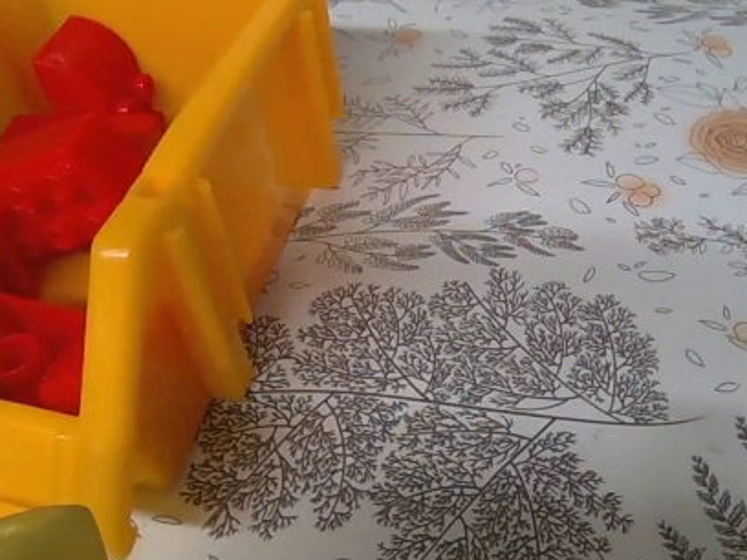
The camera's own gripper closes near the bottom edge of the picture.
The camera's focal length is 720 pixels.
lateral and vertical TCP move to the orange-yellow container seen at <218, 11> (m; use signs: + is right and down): [-0.078, -0.047]
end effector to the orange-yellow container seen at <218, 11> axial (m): 0.185
